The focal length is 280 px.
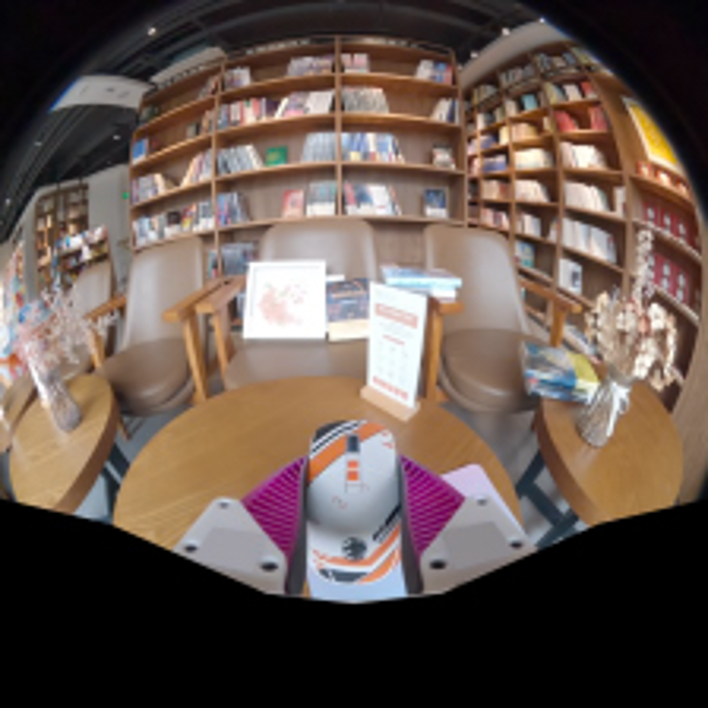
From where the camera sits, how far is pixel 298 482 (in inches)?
4.66

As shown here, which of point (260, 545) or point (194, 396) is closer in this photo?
point (260, 545)

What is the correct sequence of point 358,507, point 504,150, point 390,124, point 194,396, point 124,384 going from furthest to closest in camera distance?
point 504,150, point 390,124, point 194,396, point 124,384, point 358,507

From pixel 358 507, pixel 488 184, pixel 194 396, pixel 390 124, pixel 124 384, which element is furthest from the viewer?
pixel 488 184

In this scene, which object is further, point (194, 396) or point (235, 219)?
point (235, 219)

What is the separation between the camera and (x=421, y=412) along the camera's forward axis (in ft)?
1.53

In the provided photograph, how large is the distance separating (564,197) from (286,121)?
213.4 cm

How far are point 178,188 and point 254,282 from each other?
4.389 ft

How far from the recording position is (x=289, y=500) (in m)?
0.10

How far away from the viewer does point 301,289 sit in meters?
0.94

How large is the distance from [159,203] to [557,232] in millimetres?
3279

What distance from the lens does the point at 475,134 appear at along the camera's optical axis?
2.41m

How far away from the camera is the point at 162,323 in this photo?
3.128 ft

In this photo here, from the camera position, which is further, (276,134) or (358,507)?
(276,134)

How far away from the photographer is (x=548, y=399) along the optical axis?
0.48 m

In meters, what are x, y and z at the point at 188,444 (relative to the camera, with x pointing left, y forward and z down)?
(0.277, 0.382, 0.152)

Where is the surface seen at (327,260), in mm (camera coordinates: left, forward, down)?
(100, 980, -340)

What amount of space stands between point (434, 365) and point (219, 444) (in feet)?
2.06

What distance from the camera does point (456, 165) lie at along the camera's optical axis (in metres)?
1.52

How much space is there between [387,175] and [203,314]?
1.59 metres

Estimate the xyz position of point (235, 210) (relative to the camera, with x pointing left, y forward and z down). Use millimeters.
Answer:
(804, 1567, -967)

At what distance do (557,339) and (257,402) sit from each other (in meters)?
1.07

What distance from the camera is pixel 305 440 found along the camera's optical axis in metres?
0.41
